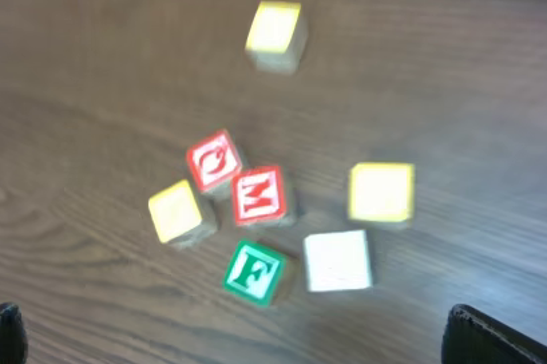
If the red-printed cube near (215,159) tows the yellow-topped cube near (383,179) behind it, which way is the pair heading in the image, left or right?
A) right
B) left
B) left

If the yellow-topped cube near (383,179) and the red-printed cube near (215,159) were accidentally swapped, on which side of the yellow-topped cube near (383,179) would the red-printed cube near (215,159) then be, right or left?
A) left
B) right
B) right

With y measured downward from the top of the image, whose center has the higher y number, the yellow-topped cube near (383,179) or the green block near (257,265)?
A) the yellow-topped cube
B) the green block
B) the green block

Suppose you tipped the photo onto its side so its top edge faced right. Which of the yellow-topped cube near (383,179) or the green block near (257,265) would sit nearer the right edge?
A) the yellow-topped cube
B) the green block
A) the yellow-topped cube

